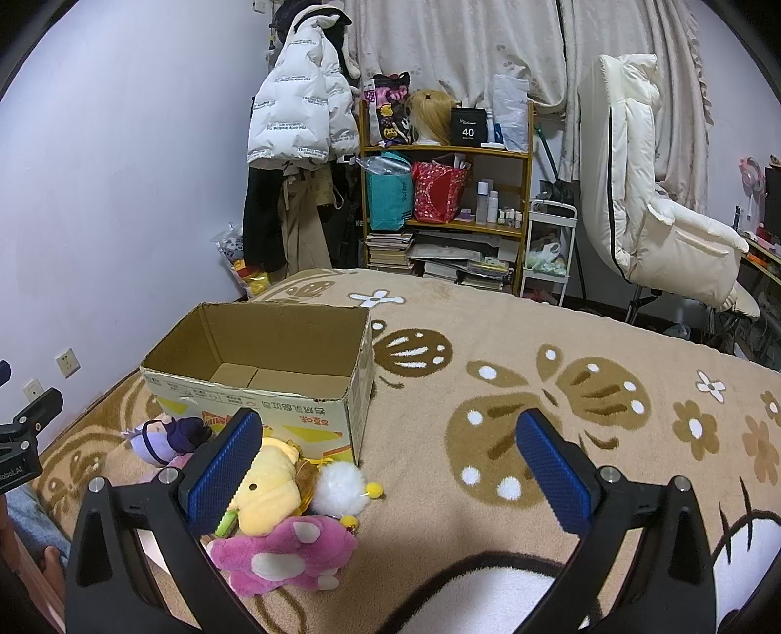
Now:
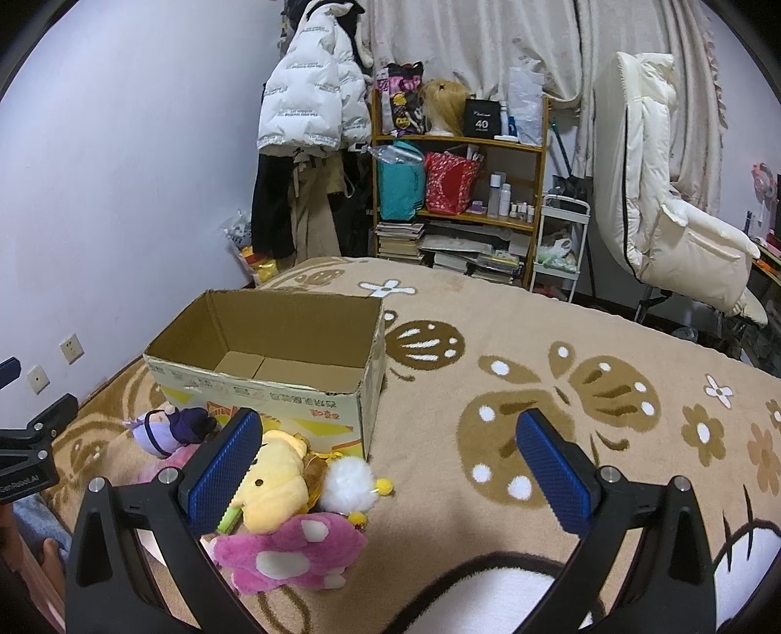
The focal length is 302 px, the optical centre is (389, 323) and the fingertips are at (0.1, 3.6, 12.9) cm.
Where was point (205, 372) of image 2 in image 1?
[200, 383]
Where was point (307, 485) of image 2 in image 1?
[299, 489]
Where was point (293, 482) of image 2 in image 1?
[286, 486]
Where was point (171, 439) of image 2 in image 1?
[168, 448]
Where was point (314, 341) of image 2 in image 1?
[304, 351]
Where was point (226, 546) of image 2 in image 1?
[222, 549]
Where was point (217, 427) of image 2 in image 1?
[212, 436]
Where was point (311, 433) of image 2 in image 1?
[302, 439]
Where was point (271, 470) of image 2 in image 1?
[265, 475]
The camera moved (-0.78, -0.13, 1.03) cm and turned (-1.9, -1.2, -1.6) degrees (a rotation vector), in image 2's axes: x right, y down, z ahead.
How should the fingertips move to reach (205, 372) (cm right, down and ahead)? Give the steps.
Match in image 1: (200, 383)
Lens distortion: too large to triangulate
Estimated depth ≈ 22.6 cm
Right of the camera ≈ -16.1 cm
Down from the camera ≈ 4.3 cm
Offset = (right, down, depth) - fingertips = (-16.1, 4.3, 22.6) - (0.1, 3.6, 12.9) = (-16.2, 0.7, 9.7) cm
Between the fingers? no
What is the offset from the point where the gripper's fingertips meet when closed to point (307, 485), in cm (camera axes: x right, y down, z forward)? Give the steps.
Match in image 1: (299, 489)
Lens distortion: too large to triangulate
Estimated depth ≈ 20.3 cm
Right of the camera ≈ -6.3 cm
Down from the camera ≈ 12.6 cm
Offset = (right, down, depth) - fingertips = (-6.3, 12.6, 20.3) - (0.1, 3.6, 12.9) = (-6.4, 9.0, 7.4) cm
Between the fingers? no
